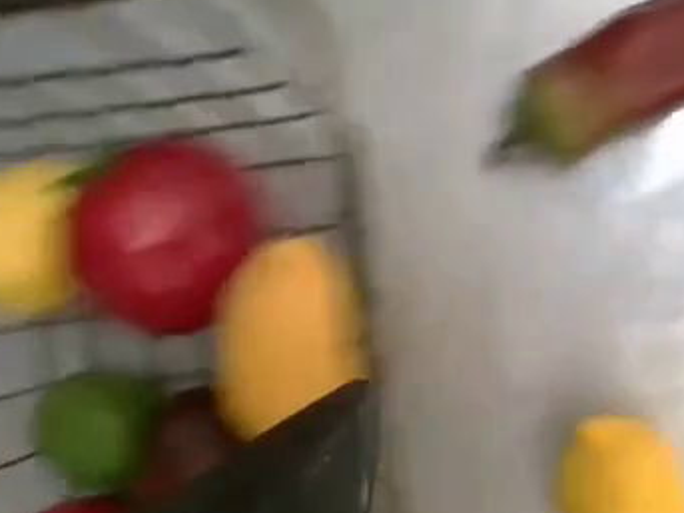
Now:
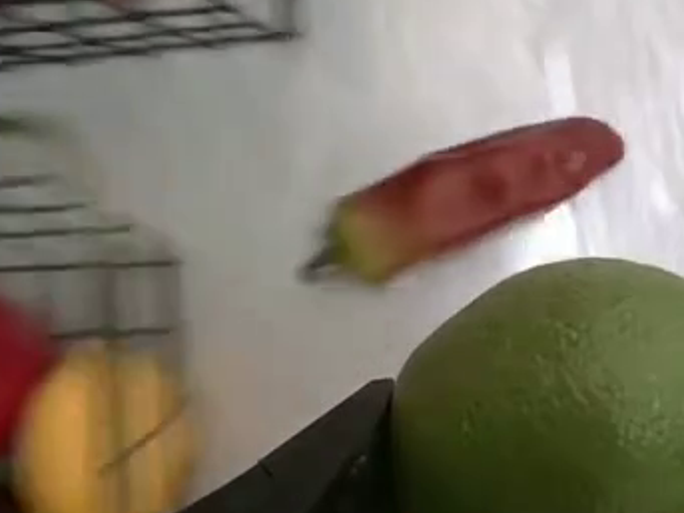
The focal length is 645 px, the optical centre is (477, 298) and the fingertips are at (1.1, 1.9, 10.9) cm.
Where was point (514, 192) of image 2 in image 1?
out of view
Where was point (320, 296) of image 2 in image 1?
[505, 183]
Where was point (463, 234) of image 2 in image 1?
[668, 95]
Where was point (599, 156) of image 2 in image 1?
out of view
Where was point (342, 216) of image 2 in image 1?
[533, 88]
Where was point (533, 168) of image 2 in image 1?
out of view
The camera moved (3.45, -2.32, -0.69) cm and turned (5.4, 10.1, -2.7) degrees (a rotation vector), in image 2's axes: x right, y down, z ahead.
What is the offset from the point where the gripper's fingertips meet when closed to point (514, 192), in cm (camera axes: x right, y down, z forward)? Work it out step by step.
In image 1: out of view, so can't triangulate
Estimated depth ≈ 24.8 cm
Right of the camera = (x - centre x) × depth / focal length = (514 - 477) × 24.8 / 645 = 1.4 cm
Down from the camera = (y - centre y) × depth / focal length = (192 - 298) × 24.8 / 645 = -4.1 cm
Offset = (right, down, depth) - fingertips = (1.4, -4.1, 24.8) - (1.1, 1.9, 10.9) = (0.3, -6.0, 13.9) cm
Between the fingers? no
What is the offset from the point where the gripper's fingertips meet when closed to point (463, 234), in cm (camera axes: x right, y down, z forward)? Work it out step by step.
In image 1: (668, 95)
Lens distortion: small
Corrected for the turn = (668, 95) rotated by (-5.4, -10.1, 2.7) degrees = (554, 172)
Disparity in x = 554 - 463 = 91 px
Pixels from centre = 554 - 477 = 77 px
Depth = (focal length × move right - pixels from centre × move ahead) / disparity = (645 × 3.45 - 77 × (-0.69)) / 91 = (2225.25 - (-53.13)) / 91 = 2278.38 / 91 = 25.0 cm
Right of the camera = (x - centre x) × depth / focal length = (463 - 477) × 25.0 / 645 = -0.5 cm
Down from the camera = (y - centre y) × depth / focal length = (234 - 298) × 25.0 / 645 = -2.5 cm
Offset = (right, down, depth) - fingertips = (-0.5, -2.5, 25.0) - (1.1, 1.9, 10.9) = (-1.6, -4.4, 14.1) cm
Between the fingers? no
